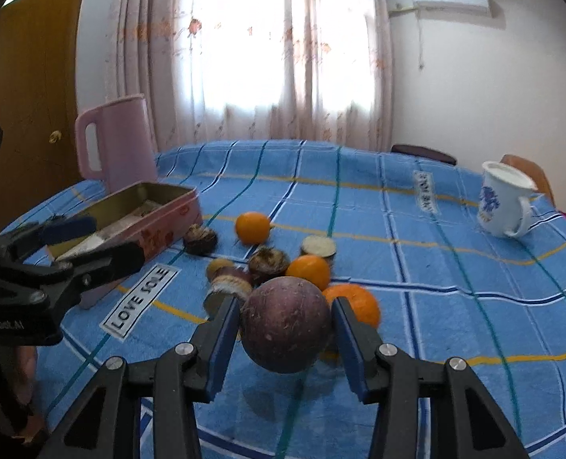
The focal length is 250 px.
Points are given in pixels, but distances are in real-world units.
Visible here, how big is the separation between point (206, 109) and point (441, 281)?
1.224 metres

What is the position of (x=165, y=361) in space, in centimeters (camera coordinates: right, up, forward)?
(-3.9, -4.3, 6.5)

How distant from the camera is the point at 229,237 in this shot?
0.913 ft

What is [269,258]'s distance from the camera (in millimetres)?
207

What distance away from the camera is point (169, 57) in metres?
0.835

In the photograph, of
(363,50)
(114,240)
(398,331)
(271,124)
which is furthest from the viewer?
(363,50)

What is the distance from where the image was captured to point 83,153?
1.213 ft

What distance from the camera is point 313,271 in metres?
0.178

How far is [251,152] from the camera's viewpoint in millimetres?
482

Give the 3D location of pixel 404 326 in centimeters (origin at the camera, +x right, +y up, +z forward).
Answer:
(9.1, -7.2, 15.6)

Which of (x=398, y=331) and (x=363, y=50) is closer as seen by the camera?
(x=398, y=331)

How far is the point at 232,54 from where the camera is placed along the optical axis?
3.407 ft

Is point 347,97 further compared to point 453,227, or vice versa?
point 347,97

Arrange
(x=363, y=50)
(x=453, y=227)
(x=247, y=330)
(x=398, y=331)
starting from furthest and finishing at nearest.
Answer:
(x=363, y=50), (x=453, y=227), (x=398, y=331), (x=247, y=330)

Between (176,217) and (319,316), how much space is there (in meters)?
0.223

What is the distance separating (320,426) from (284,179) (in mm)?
391

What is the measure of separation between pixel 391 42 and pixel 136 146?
2492 mm

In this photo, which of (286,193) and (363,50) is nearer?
(286,193)

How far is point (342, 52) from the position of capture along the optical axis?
1.500 metres

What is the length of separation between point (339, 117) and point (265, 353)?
6.350ft

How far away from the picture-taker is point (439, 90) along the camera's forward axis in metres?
1.720

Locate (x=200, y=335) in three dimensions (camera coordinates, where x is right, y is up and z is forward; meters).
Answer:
(-0.032, -0.040, 0.083)

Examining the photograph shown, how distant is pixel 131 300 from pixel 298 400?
0.544 feet
